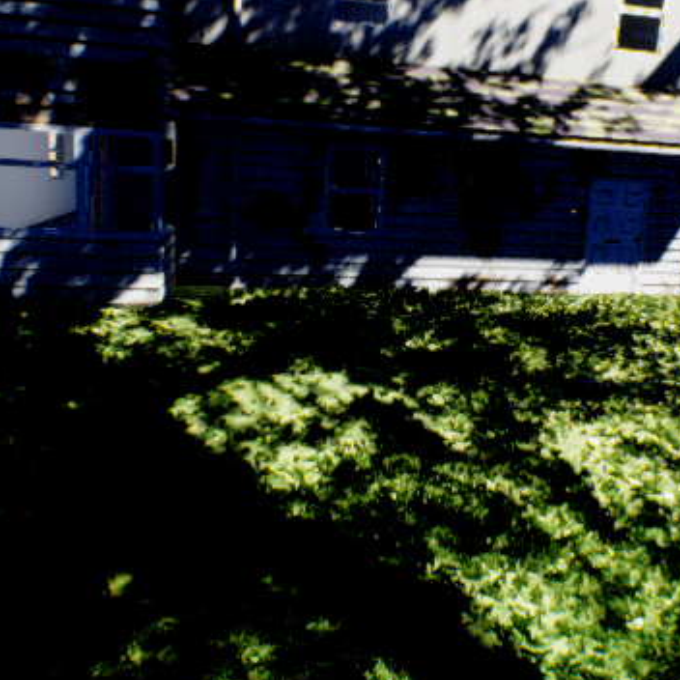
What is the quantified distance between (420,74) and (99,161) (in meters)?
5.19

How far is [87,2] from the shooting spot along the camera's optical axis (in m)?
8.45

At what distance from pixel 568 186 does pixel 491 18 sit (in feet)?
10.9

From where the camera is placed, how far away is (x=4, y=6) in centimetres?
845

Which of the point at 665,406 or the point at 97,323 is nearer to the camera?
the point at 665,406

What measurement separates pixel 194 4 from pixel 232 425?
22.6 ft

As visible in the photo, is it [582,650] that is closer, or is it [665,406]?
[582,650]

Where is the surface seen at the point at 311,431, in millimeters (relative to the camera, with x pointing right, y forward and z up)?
(-237, 6578, -879)

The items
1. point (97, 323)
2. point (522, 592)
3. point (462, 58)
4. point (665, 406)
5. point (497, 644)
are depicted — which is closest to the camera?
point (497, 644)

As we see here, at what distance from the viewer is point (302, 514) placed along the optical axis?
211 inches

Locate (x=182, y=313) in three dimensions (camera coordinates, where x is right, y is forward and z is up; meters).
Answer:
(-2.29, 9.74, 0.46)

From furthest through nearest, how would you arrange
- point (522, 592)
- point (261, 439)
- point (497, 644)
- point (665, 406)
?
1. point (665, 406)
2. point (261, 439)
3. point (522, 592)
4. point (497, 644)

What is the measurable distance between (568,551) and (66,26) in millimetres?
8921

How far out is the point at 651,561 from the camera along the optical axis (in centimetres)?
496

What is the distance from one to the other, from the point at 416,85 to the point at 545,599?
25.5ft

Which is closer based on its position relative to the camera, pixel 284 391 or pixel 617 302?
pixel 284 391

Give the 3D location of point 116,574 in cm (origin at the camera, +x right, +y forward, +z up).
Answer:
(-150, 490, -158)

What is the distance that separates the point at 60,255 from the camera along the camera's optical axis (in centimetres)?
959

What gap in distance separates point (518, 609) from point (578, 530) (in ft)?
3.26

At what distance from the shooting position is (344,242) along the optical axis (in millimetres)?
10860

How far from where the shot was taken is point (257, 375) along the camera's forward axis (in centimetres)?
773

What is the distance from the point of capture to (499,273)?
1118 cm

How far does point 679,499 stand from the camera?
18.5 feet
